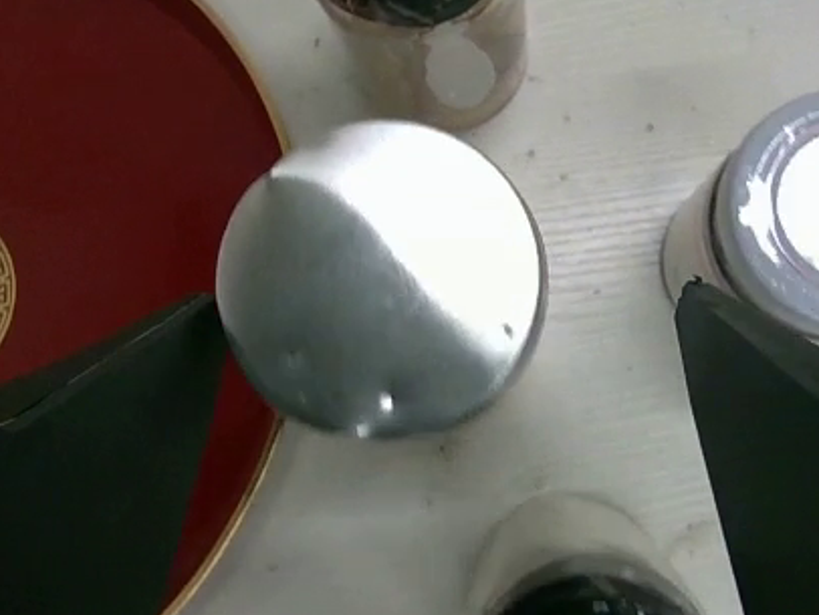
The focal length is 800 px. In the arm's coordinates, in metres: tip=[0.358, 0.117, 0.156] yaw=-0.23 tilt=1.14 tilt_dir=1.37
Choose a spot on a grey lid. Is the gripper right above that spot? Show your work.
Grey lid: at (384, 283)
Going straight down, the gripper lands at: (448, 307)
Offset right in the image ≈ -0.009 m
Offset up in the image ≈ 0.003 m
Image right, in the arm's axes = (cos(yaw), sin(yaw)) = (cos(-0.23), sin(-0.23)) = (0.974, -0.228)
Image up, in the arm's axes = (-sin(yaw), cos(yaw)) = (0.228, 0.974)
Move = offset right × image right + offset up × image up = -0.009 × (0.974, -0.228) + 0.003 × (0.228, 0.974) = (-0.008, 0.005) m
Goal = tip + move = (0.358, 0.117) + (-0.008, 0.005) = (0.350, 0.122) m
Length of the move = √((-0.008)² + 0.005²) = 0.009 m
Lined up (within 0.02 m)? 0.009 < 0.02, so yes
